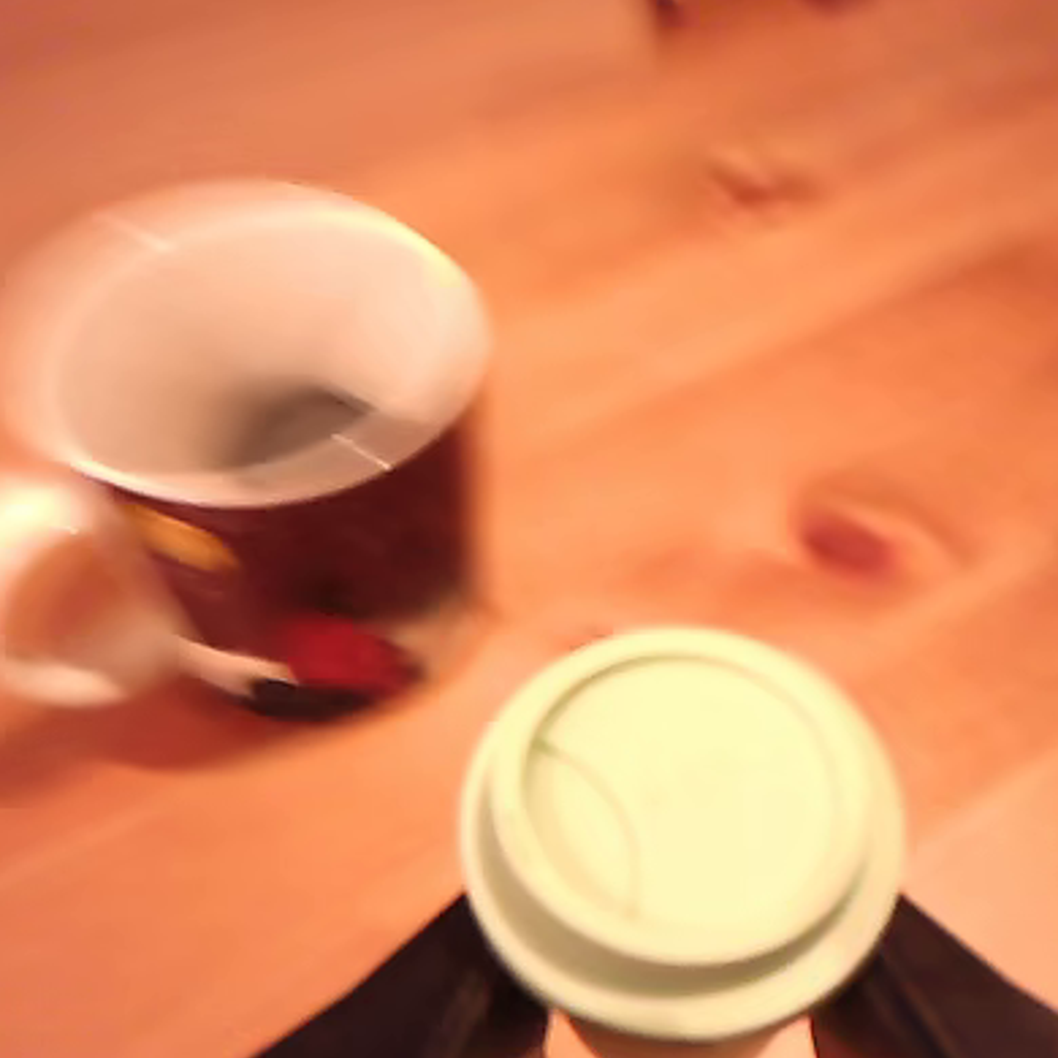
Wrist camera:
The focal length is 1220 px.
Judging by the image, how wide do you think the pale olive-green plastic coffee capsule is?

1.4 inches

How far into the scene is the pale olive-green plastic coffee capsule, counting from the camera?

3.6 inches

